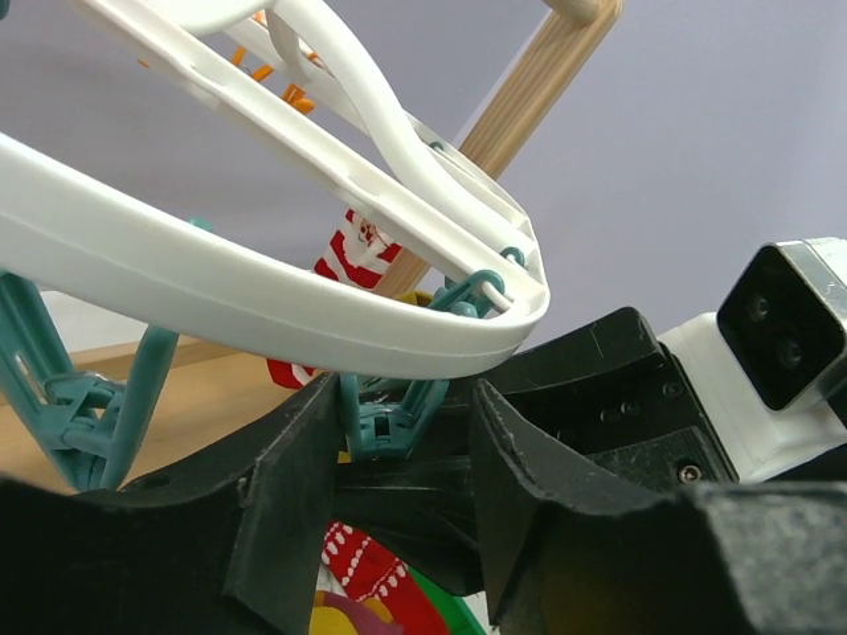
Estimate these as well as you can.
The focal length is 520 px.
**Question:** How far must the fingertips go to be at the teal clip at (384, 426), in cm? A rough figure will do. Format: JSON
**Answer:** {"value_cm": 2}

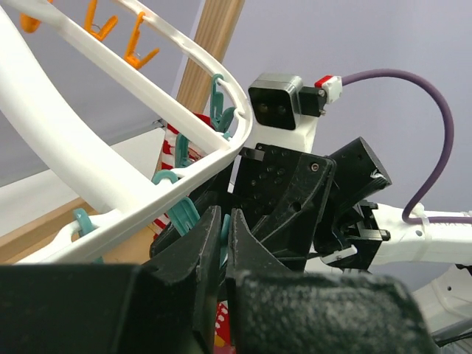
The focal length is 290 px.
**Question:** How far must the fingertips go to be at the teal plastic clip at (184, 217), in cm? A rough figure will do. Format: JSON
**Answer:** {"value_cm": 5}

